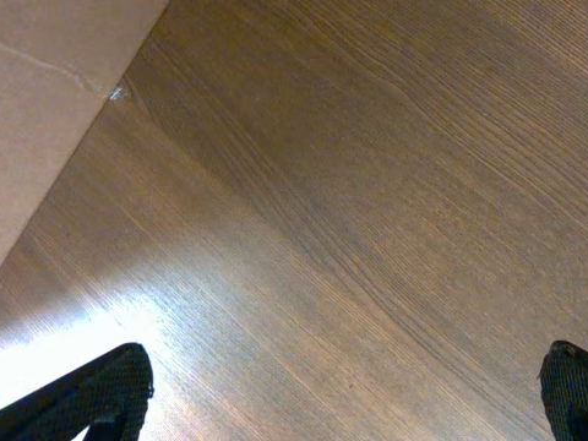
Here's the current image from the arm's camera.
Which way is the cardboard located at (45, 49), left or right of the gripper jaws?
left

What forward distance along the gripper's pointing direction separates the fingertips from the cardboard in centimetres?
32.2cm

